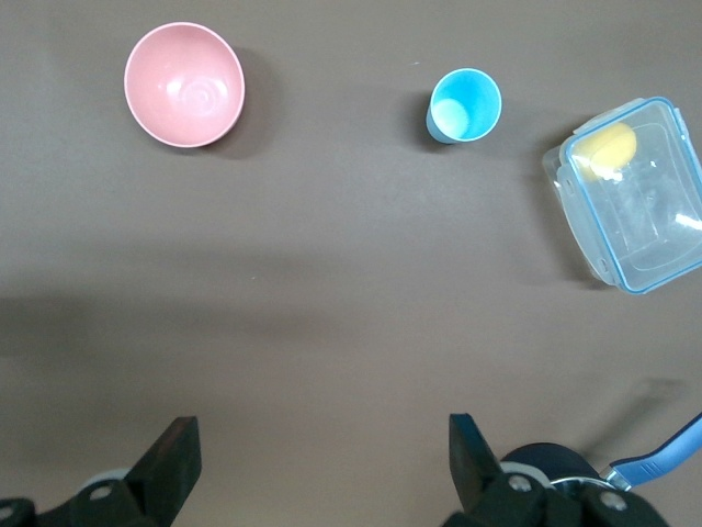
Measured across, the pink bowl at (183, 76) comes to 13.3 cm.
